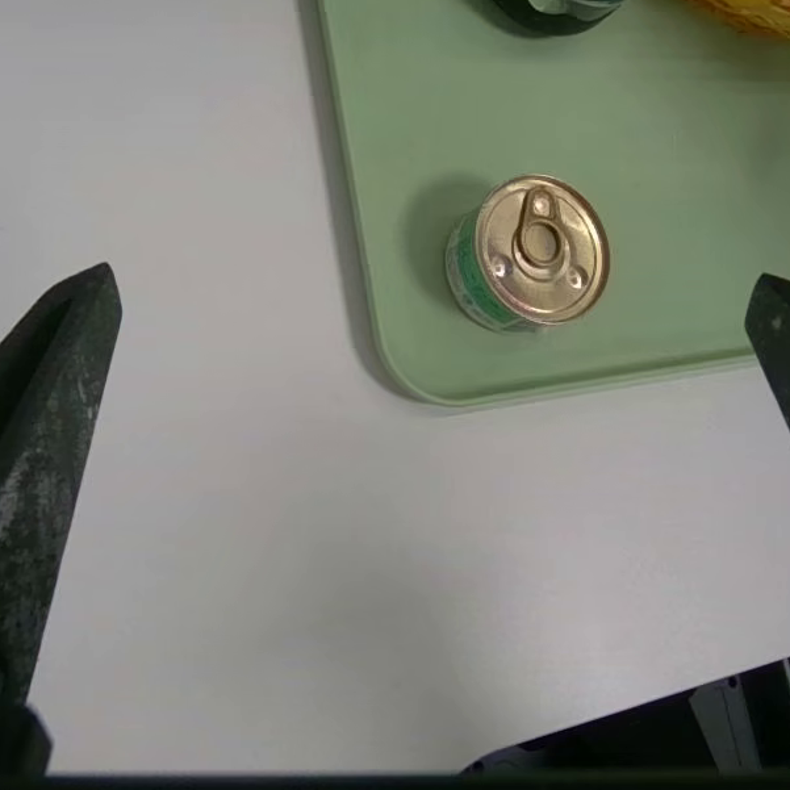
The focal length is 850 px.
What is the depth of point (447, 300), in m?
0.380
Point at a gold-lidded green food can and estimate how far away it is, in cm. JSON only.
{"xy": [527, 259], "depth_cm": 35.8}
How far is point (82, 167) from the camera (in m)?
0.341
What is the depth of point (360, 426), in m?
0.357
